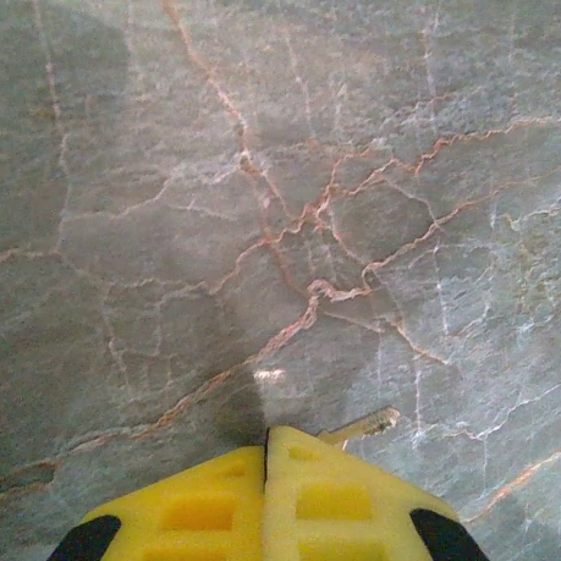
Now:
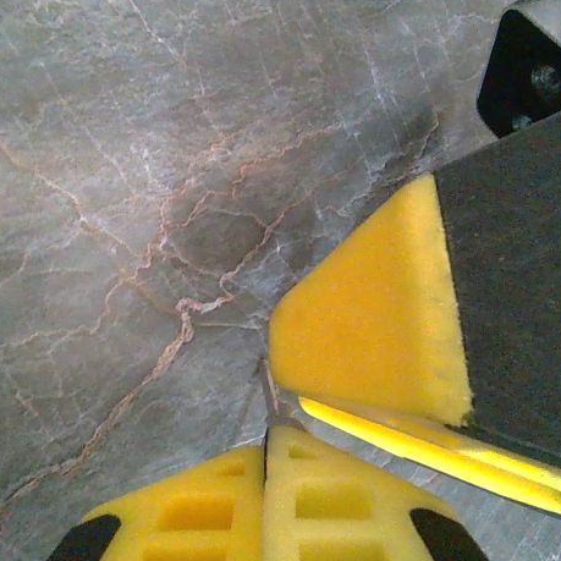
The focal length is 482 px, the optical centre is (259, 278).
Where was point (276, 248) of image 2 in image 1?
[434, 248]
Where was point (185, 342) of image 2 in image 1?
[302, 329]
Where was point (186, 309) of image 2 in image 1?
[317, 293]
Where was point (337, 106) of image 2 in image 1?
out of view
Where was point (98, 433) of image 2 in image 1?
[181, 404]
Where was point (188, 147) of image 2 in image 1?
[392, 96]
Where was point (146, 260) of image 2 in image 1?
[296, 224]
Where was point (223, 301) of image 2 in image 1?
[358, 293]
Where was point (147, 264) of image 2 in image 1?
[296, 229]
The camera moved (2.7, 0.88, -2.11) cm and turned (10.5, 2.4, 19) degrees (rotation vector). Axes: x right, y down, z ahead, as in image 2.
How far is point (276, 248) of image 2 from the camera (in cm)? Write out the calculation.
Match in image 1: (434, 248)
Lens distortion: small
Corrected for the turn = (434, 248) rotated by (-10.5, -2.4, -19) degrees = (406, 284)
Parallax in x = 406 - 276 = 130 px
Pixels from centre = 406 - 259 = 147 px
Depth = (focal length * move right - pixels from centre * move ahead) / parallax = (482 * 2.7 - 147 * (-2.11)) / 130 = (1301.4 - (-310.17)) / 130 = 1611.57 / 130 = 12.4 cm
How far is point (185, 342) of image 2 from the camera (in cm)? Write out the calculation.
Match in image 1: (302, 329)
Lens distortion: small
Corrected for the turn = (302, 329) rotated by (-10.5, -2.4, -19) degrees = (313, 405)
Parallax in x = 313 - 185 = 128 px
Pixels from centre = 313 - 259 = 54 px
Depth = (focal length * move right - pixels from centre * move ahead) / parallax = (482 * 2.7 - 54 * (-2.11)) / 128 = (1301.4 - (-113.94)) / 128 = 1415.34 / 128 = 11.1 cm
